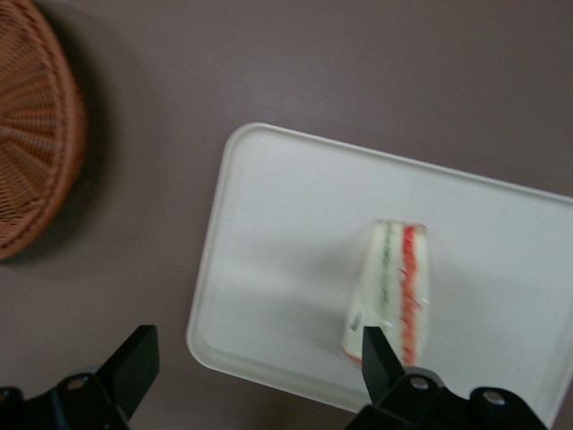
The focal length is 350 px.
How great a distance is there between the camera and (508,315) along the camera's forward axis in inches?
13.34

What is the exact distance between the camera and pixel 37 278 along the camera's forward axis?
398 mm

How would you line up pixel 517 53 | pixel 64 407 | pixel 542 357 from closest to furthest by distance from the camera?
pixel 64 407 < pixel 517 53 < pixel 542 357

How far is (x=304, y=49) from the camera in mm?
333

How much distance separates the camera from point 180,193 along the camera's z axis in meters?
0.365

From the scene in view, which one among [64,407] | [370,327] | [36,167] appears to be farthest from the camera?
[36,167]

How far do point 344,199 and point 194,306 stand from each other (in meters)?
0.197

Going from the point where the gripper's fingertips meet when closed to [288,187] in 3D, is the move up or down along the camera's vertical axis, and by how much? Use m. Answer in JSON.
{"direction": "up", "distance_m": 0.084}

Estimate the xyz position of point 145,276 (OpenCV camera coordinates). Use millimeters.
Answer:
(-158, 63, 382)

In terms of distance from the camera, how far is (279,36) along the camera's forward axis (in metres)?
0.334

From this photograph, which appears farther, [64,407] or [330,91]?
[330,91]

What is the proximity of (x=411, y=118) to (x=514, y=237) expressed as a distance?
150 millimetres

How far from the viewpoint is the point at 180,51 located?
34.7 centimetres

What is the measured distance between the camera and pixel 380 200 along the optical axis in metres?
0.341

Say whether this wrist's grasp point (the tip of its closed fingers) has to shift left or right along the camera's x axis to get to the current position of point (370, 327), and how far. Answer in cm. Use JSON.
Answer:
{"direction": "right", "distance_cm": 4.5}

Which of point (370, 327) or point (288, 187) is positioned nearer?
point (370, 327)

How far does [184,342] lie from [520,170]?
385mm

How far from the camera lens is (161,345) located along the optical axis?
391 mm

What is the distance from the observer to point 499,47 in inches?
12.26

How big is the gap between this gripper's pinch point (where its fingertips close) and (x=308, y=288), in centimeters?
20.1

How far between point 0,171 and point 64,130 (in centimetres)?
12.7

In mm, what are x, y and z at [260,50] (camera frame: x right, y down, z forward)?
(-27, -165, 338)

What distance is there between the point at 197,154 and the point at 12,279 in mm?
269

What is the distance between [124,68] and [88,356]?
0.326 metres

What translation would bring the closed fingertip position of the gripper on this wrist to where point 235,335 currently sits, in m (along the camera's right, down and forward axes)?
(-0.046, 0.074, 0.214)

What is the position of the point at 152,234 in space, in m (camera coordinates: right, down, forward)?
(-0.147, 0.016, 0.375)
